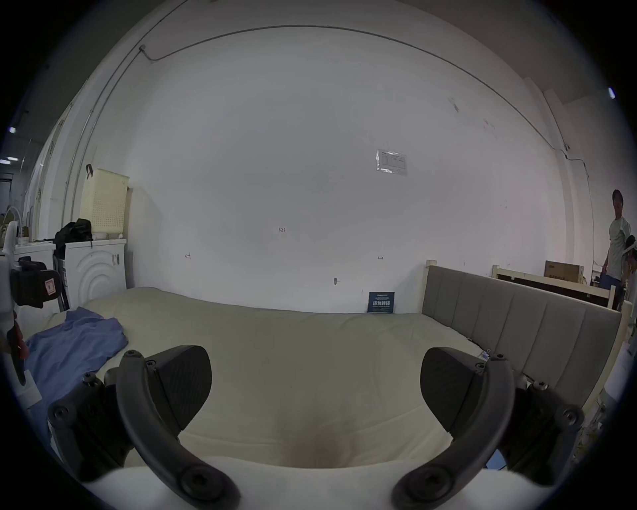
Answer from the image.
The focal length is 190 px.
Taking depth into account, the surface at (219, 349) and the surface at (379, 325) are 73.4 cm apart.
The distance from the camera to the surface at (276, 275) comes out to 109.6 cm.
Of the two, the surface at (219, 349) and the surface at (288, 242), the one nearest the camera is the surface at (219, 349).
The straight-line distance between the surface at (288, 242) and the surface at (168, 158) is 114.9 cm.
